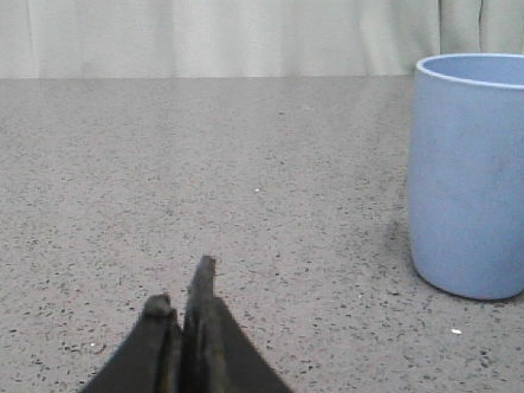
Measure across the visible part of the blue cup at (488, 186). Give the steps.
Actual size ≈ 12.2 cm
Edges: (488, 53), (488, 300)
Size in the image = 300 - 53 = 247 px
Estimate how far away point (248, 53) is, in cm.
75.8
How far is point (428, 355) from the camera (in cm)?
24.4
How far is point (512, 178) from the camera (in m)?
0.245
